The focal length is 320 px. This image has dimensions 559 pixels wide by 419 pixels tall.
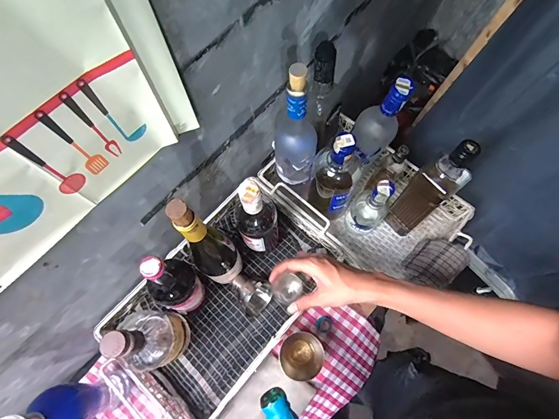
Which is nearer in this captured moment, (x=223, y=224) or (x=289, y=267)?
(x=289, y=267)

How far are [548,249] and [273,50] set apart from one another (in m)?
0.660

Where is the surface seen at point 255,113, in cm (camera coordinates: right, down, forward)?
(-4.0, -16.1, 53.9)

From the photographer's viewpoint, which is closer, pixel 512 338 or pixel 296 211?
pixel 512 338

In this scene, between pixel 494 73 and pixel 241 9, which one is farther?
pixel 494 73

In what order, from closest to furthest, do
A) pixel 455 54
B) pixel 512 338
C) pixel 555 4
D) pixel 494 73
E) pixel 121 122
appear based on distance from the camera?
pixel 121 122
pixel 512 338
pixel 555 4
pixel 494 73
pixel 455 54

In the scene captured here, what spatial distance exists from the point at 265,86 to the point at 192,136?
15.0 centimetres

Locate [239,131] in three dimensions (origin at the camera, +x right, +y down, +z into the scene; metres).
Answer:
(-0.067, -0.132, 0.538)

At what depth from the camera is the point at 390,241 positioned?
27.33 inches

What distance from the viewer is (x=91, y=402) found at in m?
0.511

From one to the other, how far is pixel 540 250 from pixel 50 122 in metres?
0.847

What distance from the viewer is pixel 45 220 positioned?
0.332 metres

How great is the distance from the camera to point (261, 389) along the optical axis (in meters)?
0.578

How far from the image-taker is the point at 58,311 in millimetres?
457

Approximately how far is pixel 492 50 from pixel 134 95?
1.946ft

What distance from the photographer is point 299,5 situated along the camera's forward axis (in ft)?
1.457

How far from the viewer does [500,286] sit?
2.635 ft

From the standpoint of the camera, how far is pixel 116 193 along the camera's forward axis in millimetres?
397

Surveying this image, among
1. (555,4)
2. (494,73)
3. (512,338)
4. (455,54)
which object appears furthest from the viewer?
(455,54)

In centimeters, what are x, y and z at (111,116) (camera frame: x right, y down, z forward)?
(-16.4, -9.1, 31.2)

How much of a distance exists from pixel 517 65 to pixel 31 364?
903 mm

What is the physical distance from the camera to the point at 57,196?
32.3 cm

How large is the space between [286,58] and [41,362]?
2.048 feet
